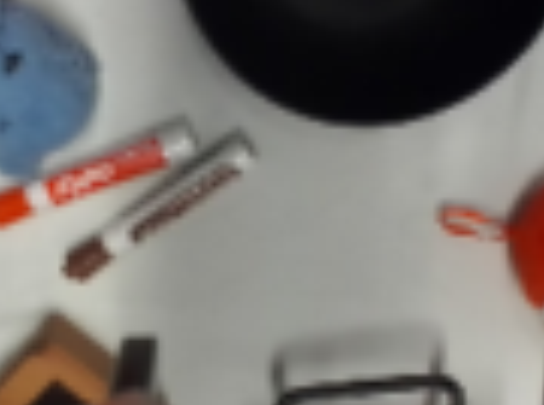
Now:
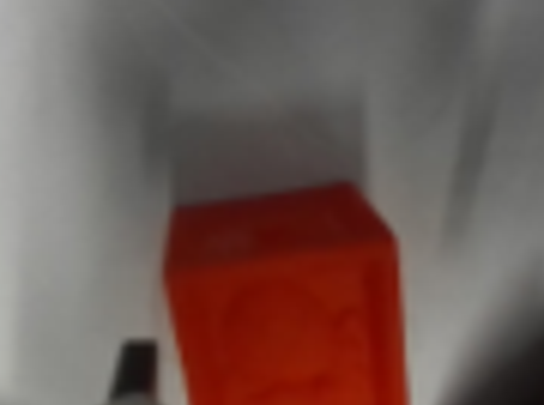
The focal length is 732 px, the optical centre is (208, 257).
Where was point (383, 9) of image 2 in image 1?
out of view
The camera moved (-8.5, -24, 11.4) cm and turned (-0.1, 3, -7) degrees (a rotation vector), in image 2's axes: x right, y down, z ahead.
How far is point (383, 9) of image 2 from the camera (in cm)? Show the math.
Same point in image 1: out of view, so can't triangulate
Estimated depth: about 20.0 cm
